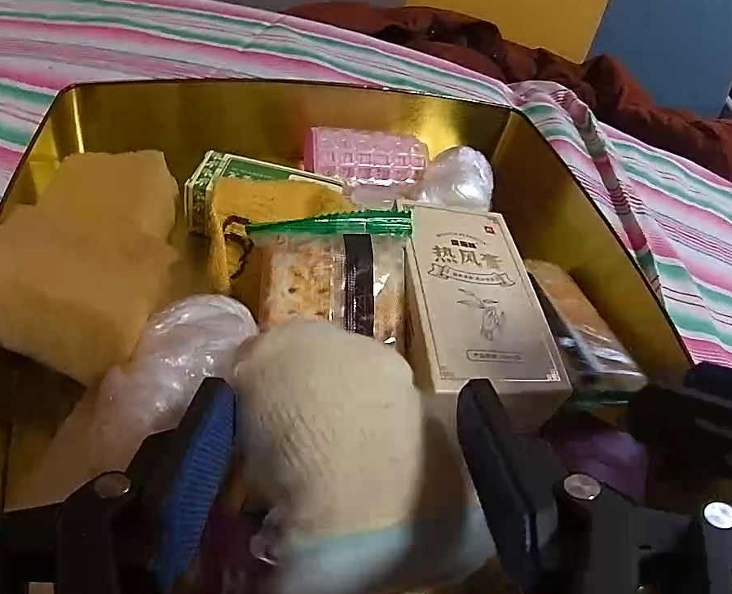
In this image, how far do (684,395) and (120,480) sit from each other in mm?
136

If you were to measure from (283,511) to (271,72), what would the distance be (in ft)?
1.102

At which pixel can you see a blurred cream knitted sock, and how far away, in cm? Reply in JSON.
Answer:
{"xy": [332, 443], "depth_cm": 10.7}

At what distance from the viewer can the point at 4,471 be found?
5.44 inches

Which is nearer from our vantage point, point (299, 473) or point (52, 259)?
point (299, 473)

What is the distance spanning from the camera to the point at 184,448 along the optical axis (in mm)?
87

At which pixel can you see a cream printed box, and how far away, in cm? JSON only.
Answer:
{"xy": [479, 305], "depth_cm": 17.5}

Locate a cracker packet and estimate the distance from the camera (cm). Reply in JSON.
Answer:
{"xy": [332, 280], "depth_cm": 16.9}

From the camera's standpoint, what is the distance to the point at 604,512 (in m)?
0.070

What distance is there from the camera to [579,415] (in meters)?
0.176

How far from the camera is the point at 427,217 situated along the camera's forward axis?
204 mm

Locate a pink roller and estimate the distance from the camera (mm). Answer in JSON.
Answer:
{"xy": [369, 158], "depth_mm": 247}

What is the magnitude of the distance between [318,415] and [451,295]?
8.1cm

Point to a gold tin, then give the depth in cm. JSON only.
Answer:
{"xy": [275, 101], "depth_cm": 25.7}

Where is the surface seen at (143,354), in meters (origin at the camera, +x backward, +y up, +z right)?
(-0.129, -0.017, -0.061)

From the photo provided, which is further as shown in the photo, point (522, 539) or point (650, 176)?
point (650, 176)

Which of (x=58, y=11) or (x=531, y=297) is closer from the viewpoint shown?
(x=531, y=297)

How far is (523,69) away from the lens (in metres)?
0.767

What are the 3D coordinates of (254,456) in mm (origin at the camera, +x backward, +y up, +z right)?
(-110, -37, -25)

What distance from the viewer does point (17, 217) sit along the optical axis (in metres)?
0.151

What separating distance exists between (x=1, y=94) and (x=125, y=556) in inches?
13.98

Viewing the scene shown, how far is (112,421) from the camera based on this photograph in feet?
0.372
